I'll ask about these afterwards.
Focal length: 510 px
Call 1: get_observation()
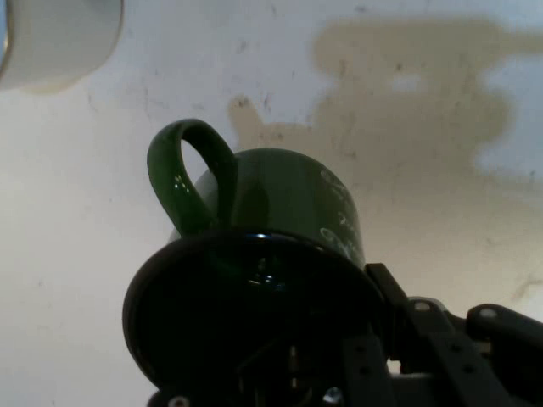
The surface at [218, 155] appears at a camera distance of 18.6 cm.
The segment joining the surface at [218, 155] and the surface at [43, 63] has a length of 13.9 cm.
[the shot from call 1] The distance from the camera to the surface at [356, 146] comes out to 30.3 cm.
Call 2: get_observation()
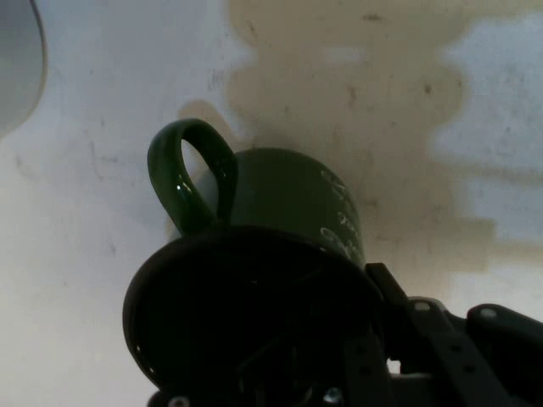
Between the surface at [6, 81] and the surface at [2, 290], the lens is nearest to the surface at [6, 81].
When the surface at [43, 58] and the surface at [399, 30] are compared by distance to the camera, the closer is the surface at [399, 30].
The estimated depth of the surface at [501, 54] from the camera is 20.4 cm.
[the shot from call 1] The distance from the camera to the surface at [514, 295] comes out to 30.3 cm.
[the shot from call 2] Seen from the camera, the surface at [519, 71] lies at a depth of 20.6 cm.
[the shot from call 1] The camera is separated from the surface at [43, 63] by 26.8 cm.
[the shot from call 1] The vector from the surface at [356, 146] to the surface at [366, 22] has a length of 6.8 cm.
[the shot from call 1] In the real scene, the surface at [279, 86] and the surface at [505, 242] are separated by 15.8 cm, point to point.
